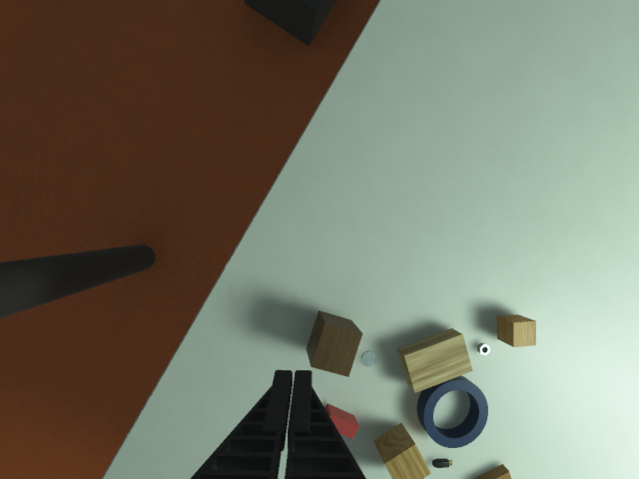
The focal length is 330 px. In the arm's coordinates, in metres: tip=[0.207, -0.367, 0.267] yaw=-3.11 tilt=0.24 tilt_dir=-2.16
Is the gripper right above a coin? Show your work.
Coin: pixel (368, 358)
Spot straight below the gripper: (278, 271)
Gap right in the image ≈ 0.140 m
Gap up in the image ≈ -0.135 m
Image right, in the arm's axes = (cos(yaw), sin(yaw)) = (cos(-3.11), sin(-3.11)) = (-1.000, -0.032)
Image up, in the arm's axes = (-sin(yaw), cos(yaw)) = (0.032, -1.000)
Move = gap right · image right + gap up · image up = 0.140 · (-1.000, -0.032) + (-0.135) · (0.032, -1.000) = (-0.144, 0.131) m
New position = tip + move = (0.207, -0.367) + (-0.144, 0.131) = (0.063, -0.236) m
Distance to move = √((-0.144)² + 0.131²) = 0.195 m
Lined up (within 0.02 m)? 0.195 ≥ 0.02, so no
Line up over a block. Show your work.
Block: pixel (333, 343)
Spot straight below the gripper: (278, 271)
Gap right in the image ≈ 0.073 m
Gap up in the image ≈ -0.088 m
Image right, in the arm's axes = (cos(yaw), sin(yaw)) = (cos(-3.11), sin(-3.11)) = (-1.000, -0.032)
Image up, in the arm's axes = (-sin(yaw), cos(yaw)) = (0.032, -1.000)
Move = gap right · image right + gap up · image up = 0.073 · (-1.000, -0.032) + (-0.088) · (0.032, -1.000) = (-0.076, 0.086) m
New position = tip + move = (0.207, -0.367) + (-0.076, 0.086) = (0.131, -0.281) m
Distance to move = √((-0.076)² + 0.086²) = 0.115 m
Lined up before moving (within 0.02 m)? 0.115 ≥ 0.02, so no
